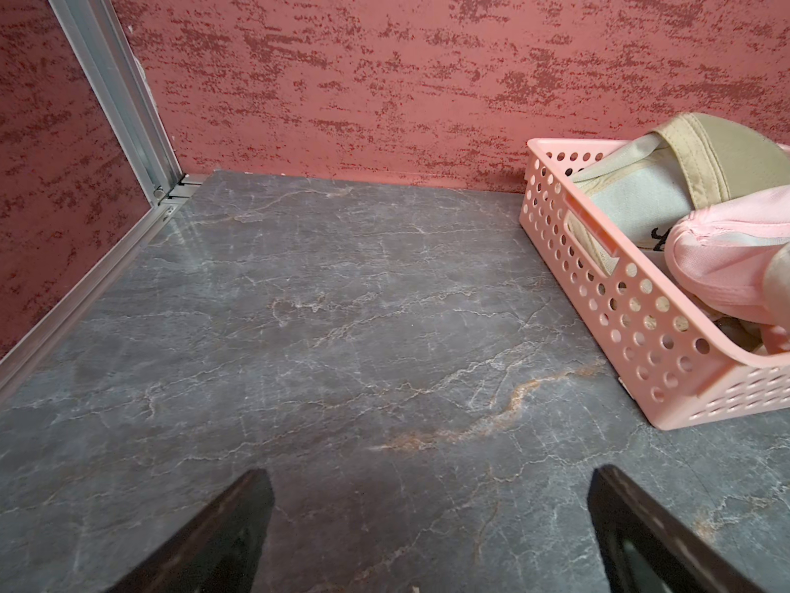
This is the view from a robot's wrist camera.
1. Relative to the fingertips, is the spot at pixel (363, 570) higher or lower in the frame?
lower
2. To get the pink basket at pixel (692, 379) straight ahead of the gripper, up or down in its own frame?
down
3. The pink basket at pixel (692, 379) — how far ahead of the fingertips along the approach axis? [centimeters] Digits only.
8.0
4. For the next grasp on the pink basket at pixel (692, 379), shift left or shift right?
right
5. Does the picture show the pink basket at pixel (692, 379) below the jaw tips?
no
